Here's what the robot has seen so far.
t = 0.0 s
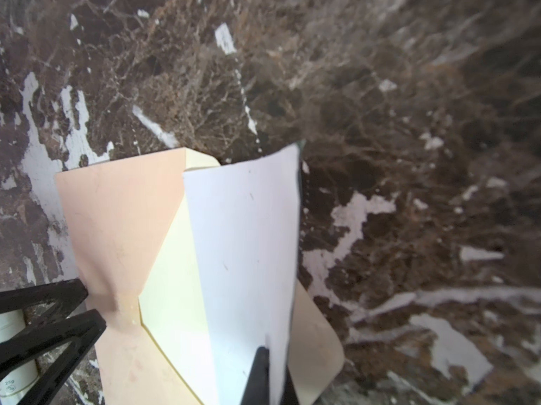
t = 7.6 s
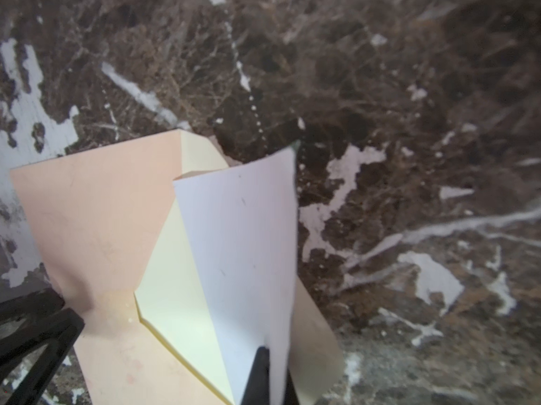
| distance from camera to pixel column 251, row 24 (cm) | 8.7 |
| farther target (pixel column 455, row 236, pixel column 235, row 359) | pixel column 235, row 359 |
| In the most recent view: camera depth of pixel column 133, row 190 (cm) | 11.4 |
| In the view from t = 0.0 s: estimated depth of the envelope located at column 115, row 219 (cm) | 13.5 |
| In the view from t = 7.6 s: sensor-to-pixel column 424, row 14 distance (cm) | 7.5 |
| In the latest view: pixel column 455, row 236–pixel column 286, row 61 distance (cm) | 8.6 |
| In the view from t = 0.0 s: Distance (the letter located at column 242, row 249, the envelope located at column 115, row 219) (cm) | 8.4 |
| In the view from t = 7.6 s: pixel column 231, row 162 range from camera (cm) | 10.0 |
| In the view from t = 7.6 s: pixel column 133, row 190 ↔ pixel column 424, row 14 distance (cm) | 13.1 |
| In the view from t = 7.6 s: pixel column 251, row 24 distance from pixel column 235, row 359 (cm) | 13.7 |
